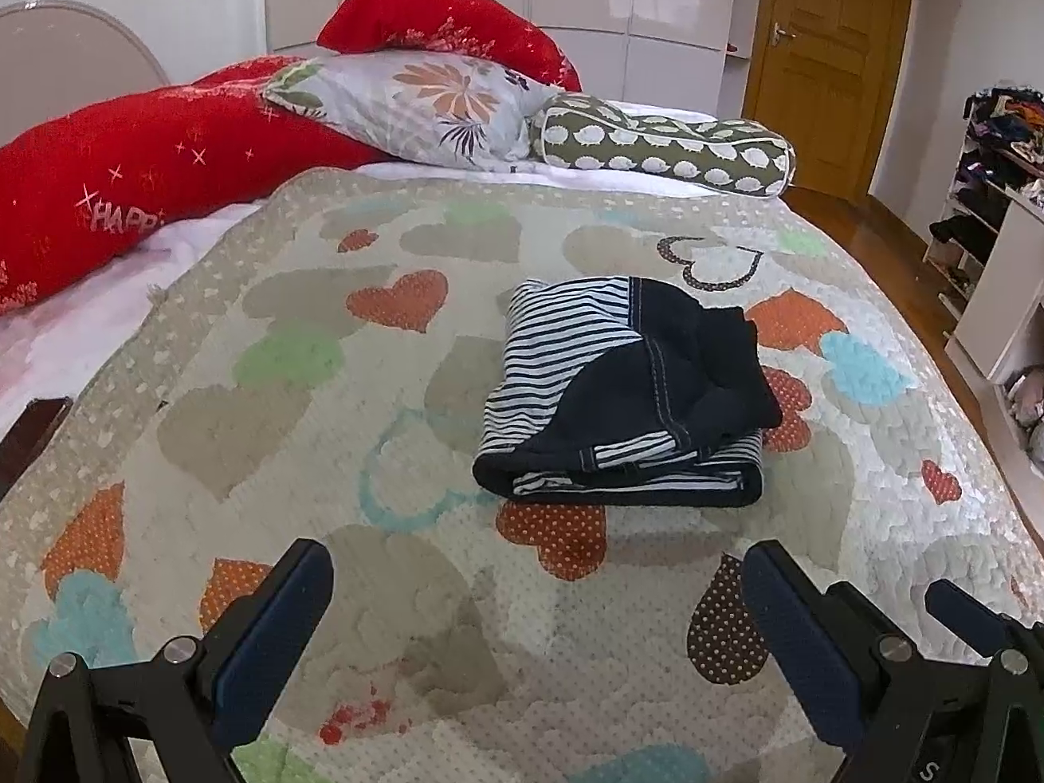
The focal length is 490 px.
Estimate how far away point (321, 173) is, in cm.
61.7
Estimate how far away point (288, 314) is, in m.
0.392
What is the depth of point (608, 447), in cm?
24.7
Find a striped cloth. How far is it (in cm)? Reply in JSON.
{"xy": [632, 395], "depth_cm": 27.3}
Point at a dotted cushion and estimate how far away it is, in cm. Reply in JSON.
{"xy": [583, 133], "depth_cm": 64.9}
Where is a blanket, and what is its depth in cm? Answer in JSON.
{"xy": [526, 702], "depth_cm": 18.8}
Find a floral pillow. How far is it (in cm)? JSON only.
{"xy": [429, 108], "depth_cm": 62.1}
